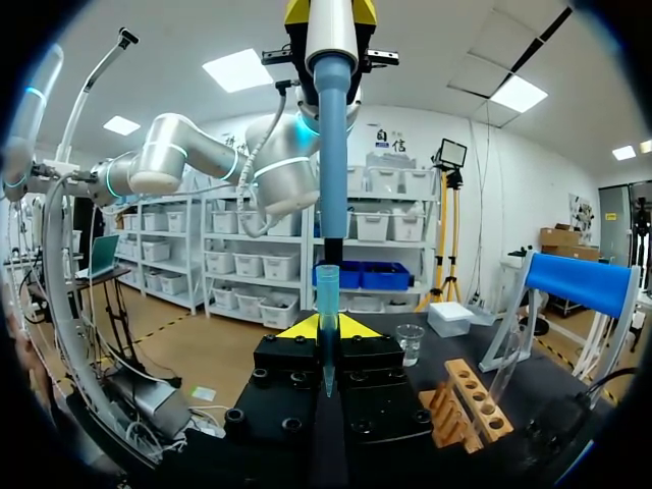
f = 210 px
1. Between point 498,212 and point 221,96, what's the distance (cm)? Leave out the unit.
383
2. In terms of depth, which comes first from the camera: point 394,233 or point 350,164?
point 394,233
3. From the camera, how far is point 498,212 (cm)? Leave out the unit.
217
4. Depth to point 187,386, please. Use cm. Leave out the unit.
94
